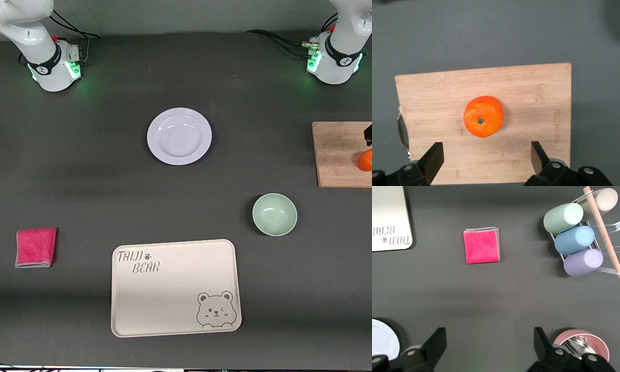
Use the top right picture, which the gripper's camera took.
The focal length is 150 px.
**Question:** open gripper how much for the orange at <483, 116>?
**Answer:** around 6.5 cm

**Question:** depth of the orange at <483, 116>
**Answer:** around 23.7 cm

